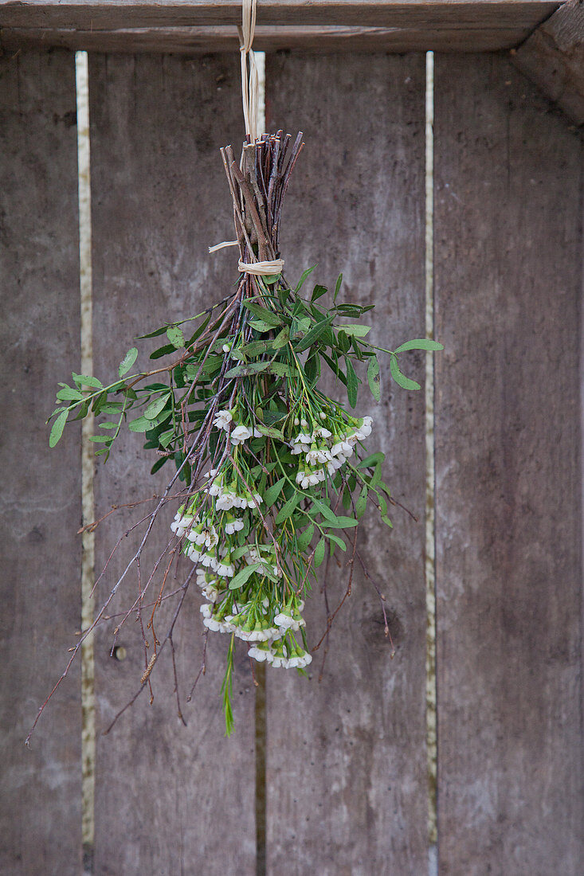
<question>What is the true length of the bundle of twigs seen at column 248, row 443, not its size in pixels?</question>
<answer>36.2 cm</answer>
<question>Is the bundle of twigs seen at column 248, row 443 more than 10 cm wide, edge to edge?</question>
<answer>Yep</answer>
